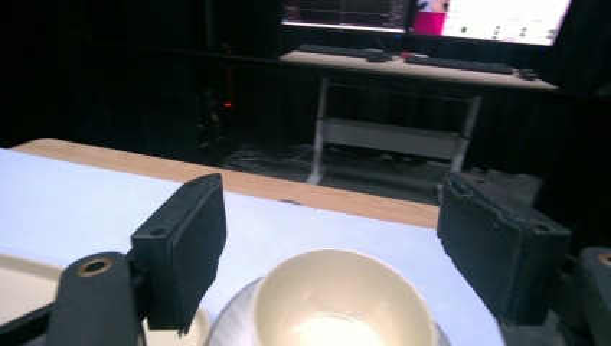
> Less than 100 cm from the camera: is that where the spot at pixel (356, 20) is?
No
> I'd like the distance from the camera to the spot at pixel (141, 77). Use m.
Around 1.510 m
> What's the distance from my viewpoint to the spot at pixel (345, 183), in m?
Around 1.886 m
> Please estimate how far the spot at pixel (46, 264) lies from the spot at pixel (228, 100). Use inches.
Around 75.4 in
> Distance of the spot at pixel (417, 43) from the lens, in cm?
Around 164.1 cm
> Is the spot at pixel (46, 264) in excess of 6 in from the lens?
Yes
